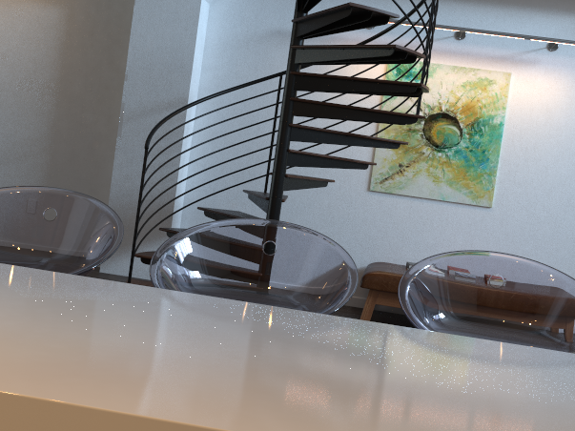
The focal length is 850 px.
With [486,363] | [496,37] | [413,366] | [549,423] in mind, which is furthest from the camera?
[496,37]

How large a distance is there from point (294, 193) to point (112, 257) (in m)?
1.74

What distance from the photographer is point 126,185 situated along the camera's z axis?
7.59m

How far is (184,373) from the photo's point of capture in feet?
3.97

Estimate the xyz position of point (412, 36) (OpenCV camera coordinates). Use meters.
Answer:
(1.11, -1.59, 7.49)

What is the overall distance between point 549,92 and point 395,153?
1.45 m

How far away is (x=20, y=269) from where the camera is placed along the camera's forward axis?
192 cm

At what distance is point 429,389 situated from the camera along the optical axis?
1.31 metres

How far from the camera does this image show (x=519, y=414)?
1.23 m

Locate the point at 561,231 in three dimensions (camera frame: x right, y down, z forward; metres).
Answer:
(2.41, 0.14, 7.37)

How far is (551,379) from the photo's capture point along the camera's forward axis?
58.8 inches

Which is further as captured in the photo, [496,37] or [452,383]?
[496,37]

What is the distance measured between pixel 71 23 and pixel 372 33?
281 cm

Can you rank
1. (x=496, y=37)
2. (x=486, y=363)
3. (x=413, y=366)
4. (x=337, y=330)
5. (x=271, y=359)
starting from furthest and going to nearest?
(x=496, y=37) → (x=337, y=330) → (x=486, y=363) → (x=413, y=366) → (x=271, y=359)

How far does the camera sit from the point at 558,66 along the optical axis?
7324 mm

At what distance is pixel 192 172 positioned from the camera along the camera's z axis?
782 cm

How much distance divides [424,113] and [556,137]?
3.83ft

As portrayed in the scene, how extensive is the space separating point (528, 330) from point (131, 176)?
575 centimetres

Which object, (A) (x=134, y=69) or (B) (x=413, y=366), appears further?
(A) (x=134, y=69)

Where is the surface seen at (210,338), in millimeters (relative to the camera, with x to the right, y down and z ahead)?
(-133, 211, 1465)

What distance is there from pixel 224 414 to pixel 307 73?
17.0 ft

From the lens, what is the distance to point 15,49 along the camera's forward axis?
8.01 m

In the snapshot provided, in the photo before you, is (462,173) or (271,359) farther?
(462,173)
